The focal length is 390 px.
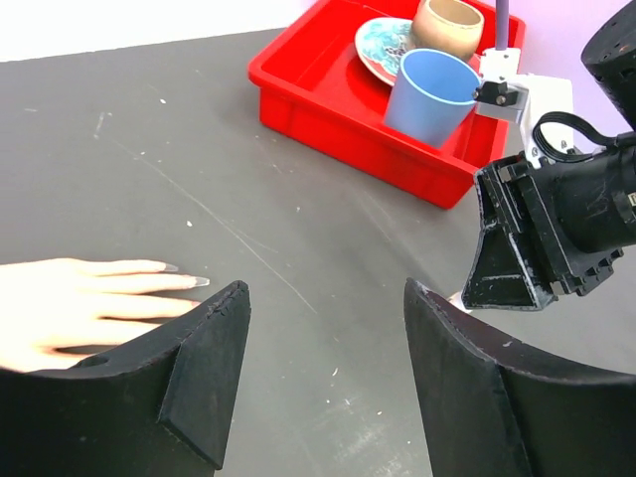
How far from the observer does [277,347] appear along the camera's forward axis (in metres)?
0.334

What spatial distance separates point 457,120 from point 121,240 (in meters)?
0.344

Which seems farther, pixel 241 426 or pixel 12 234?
pixel 12 234

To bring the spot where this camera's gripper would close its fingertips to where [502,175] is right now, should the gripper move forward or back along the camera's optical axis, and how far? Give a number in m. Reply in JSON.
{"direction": "forward", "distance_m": 0.098}

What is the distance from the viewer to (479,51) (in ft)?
2.265

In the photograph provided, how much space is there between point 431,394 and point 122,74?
0.533m

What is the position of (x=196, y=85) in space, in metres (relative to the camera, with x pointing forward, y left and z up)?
(0.500, 0.164, 0.198)

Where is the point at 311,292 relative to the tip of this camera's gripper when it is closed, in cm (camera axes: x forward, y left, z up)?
(22.1, 1.2, -3.2)

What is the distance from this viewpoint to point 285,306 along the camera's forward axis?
35.7cm

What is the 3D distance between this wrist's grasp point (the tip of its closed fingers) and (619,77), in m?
0.156

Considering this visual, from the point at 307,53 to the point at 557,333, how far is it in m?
0.467

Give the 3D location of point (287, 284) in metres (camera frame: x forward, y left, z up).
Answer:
(0.370, 0.034, -0.043)

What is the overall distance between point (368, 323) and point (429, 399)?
25.8 centimetres

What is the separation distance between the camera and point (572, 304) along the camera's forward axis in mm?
429

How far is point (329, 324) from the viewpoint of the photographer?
356 mm

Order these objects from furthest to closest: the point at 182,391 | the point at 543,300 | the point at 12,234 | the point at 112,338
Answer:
the point at 12,234 > the point at 112,338 > the point at 543,300 > the point at 182,391

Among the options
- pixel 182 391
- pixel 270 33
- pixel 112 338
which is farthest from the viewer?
pixel 270 33

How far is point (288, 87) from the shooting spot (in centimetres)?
40.9

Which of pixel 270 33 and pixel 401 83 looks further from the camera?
pixel 270 33

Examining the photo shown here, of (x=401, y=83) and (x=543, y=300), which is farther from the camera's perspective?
(x=401, y=83)

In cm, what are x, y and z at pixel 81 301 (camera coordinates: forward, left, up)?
(28.3, 17.8, -4.6)

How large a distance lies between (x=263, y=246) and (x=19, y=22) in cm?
40.7

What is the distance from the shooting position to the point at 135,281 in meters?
0.309

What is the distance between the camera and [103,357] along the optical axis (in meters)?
0.077

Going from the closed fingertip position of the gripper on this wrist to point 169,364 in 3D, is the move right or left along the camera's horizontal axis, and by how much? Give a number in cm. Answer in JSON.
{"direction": "left", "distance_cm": 3.1}

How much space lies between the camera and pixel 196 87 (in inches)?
19.57

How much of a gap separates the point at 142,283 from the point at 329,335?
0.164m
